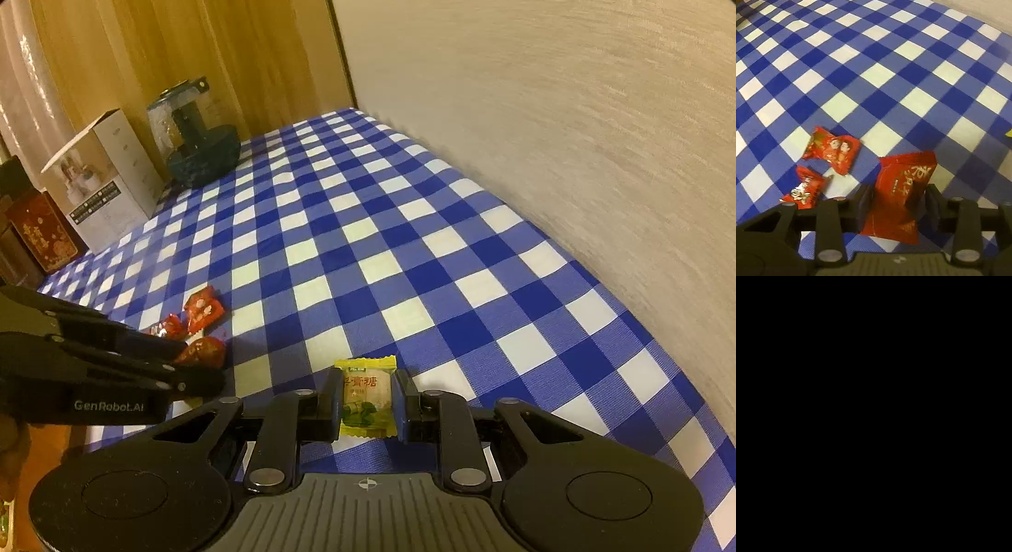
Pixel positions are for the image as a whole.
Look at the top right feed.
[request] Estimate the camera's range to the checked tablecloth at 874,65.
[reply] 256 mm.
[request] depth of point 962,140
[reply] 203 mm.
[request] How far does the camera sit from point 789,169?
[reply] 202 mm.
[request] Point 754,1 — depth?
[reply] 382 mm.
[request] Judge whether point 966,51 lies more than 200 mm away from the camera.
[reply] Yes.
[request] Checking: how far is point 835,212 from my camera right now?
[reply] 89 mm.
